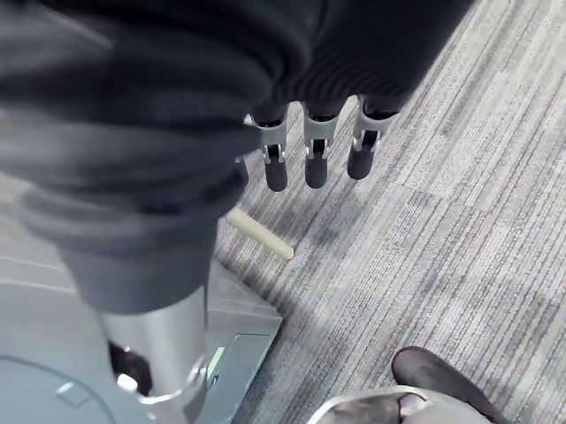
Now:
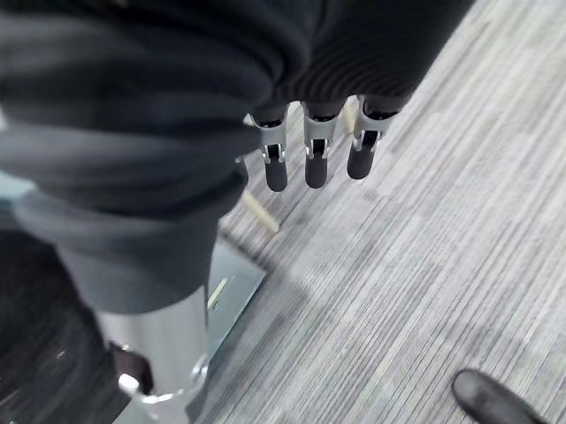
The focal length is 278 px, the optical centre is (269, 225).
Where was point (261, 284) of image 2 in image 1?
[277, 335]
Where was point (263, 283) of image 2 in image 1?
[280, 332]
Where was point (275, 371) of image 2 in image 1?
out of view
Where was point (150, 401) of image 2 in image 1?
on the gripper
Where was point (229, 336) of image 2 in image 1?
[241, 407]
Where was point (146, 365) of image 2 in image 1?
on the gripper
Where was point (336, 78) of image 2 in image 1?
on the gripper
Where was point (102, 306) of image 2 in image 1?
on the gripper
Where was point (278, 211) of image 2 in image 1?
[290, 229]
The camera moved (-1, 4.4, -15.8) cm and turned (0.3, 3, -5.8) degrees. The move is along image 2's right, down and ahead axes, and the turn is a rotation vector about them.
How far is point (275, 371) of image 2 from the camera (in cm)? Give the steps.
In image 1: out of view, so can't triangulate
Estimated depth ≈ 52.2 cm
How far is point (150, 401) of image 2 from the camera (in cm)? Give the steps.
In image 1: it moves with the camera, so can't triangulate
Estimated depth ≈ 7.9 cm
